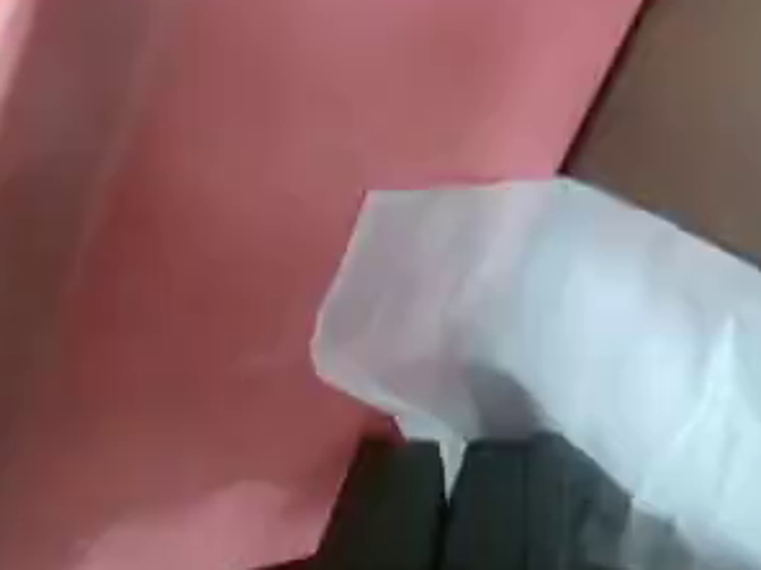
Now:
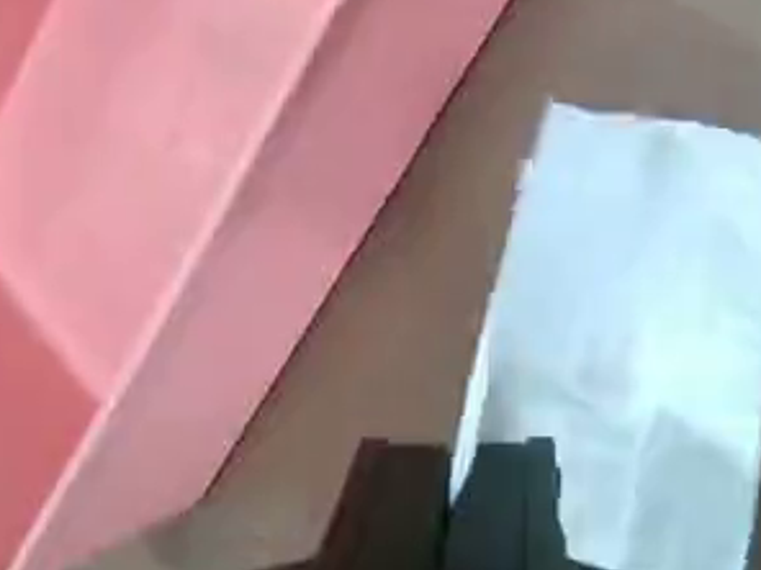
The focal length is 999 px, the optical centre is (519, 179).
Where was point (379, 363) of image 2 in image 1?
out of view
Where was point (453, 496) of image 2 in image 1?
on the gripper
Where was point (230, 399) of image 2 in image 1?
out of view
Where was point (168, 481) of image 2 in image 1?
out of view
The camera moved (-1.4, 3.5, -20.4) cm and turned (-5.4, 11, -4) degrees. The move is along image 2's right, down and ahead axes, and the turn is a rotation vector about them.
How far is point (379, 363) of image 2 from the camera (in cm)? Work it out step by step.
In image 1: out of view, so can't triangulate
Depth by eye ≈ 40.0 cm
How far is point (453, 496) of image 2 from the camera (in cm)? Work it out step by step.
In image 1: it moves with the camera, so can't triangulate
Depth by eye ≈ 13.1 cm
